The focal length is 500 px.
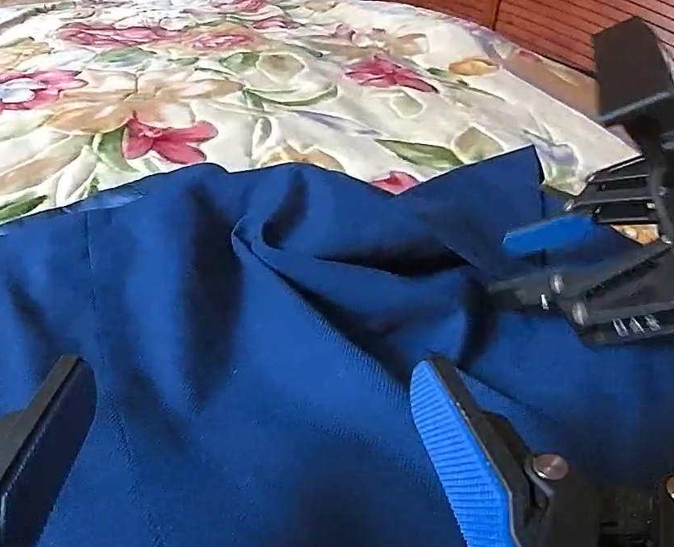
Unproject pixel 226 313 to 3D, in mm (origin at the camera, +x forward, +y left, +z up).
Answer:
(221, 49, -18)

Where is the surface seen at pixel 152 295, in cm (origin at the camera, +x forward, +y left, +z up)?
(22.0, 8.4, -1.1)

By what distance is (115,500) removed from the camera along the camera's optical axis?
144mm

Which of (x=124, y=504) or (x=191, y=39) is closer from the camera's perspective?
(x=124, y=504)

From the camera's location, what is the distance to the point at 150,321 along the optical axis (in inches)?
8.25

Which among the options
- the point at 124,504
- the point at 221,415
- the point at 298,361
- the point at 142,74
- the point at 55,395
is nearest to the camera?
the point at 55,395

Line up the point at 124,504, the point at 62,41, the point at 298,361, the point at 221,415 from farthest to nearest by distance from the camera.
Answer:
1. the point at 62,41
2. the point at 298,361
3. the point at 221,415
4. the point at 124,504

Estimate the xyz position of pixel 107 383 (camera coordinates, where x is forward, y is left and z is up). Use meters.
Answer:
(0.181, 0.089, -0.045)

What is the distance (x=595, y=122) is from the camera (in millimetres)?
633

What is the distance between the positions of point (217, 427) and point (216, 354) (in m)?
0.04

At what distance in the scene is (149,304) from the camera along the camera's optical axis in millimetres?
217

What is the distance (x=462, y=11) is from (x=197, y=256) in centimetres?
117.1

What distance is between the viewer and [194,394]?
0.605 feet

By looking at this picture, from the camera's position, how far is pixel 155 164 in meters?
0.39

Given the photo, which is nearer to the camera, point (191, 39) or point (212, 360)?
point (212, 360)

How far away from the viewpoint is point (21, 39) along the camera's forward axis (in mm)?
658

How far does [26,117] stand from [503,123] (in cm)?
55.7

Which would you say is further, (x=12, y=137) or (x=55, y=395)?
(x=12, y=137)

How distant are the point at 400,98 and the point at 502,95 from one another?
190mm

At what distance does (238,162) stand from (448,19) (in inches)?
26.46

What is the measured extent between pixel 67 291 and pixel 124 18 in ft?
2.82

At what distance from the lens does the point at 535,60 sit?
0.75 metres

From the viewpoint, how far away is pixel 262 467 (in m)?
0.16
